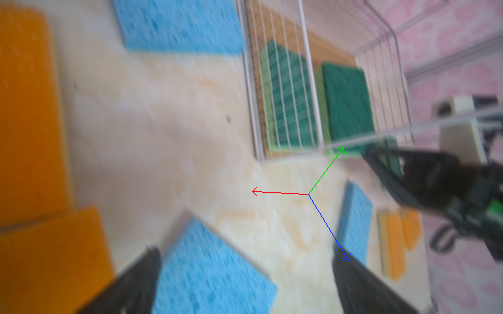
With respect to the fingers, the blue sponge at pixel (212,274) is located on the left.
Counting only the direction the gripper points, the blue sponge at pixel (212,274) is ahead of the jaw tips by 3 cm.
